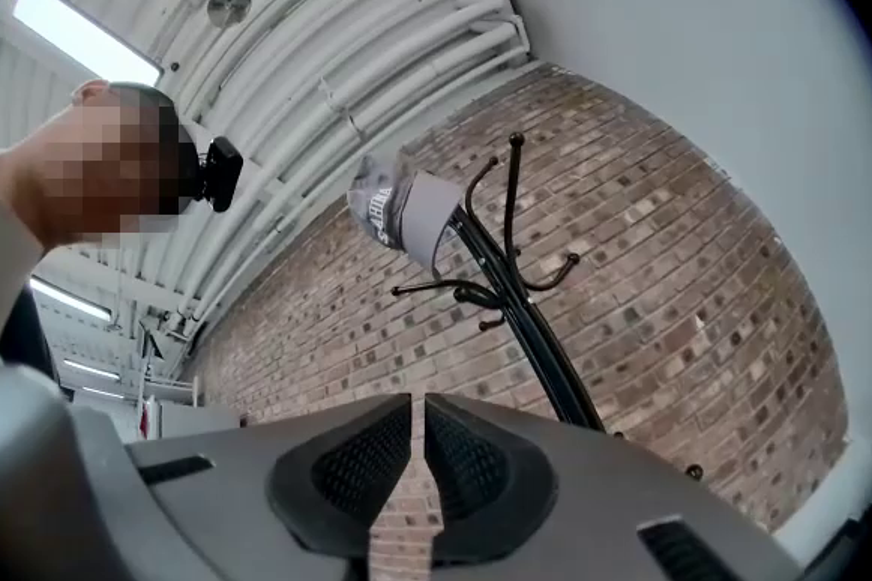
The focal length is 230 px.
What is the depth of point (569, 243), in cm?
63.2
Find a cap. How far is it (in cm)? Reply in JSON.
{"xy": [405, 206], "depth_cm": 29.4}
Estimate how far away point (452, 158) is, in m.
1.02
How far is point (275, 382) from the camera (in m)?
1.09
